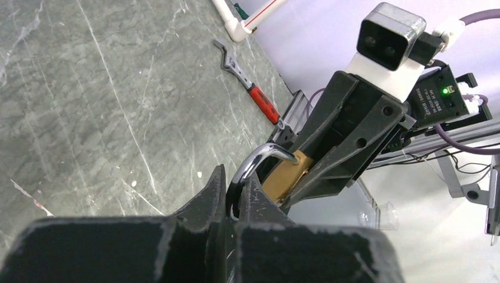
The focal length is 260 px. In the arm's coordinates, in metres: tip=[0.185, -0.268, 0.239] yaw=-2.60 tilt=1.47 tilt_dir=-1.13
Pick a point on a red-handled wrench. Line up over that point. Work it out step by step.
Red-handled wrench: at (230, 66)
Where the gripper would land: (102, 229)
Offset right in the image ≈ 0.144 m
Offset up in the image ≈ 0.354 m
Image right, in the arm's axes = (cos(yaw), sin(yaw)) = (cos(-2.60), sin(-2.60)) = (-0.857, -0.516)
Image up, in the arm's axes = (-sin(yaw), cos(yaw)) = (0.516, -0.857)
Move = offset right * image right + offset up * image up = 0.144 * (-0.857, -0.516) + 0.354 * (0.516, -0.857) = (0.059, -0.378) m
Goal = tip + move = (0.185, -0.268) + (0.059, -0.378) = (0.244, -0.646) m
Length of the move = sqrt(0.059^2 + (-0.378)^2) = 0.383 m
Lined up already (within 0.02 m)? 0.383 >= 0.02, so no
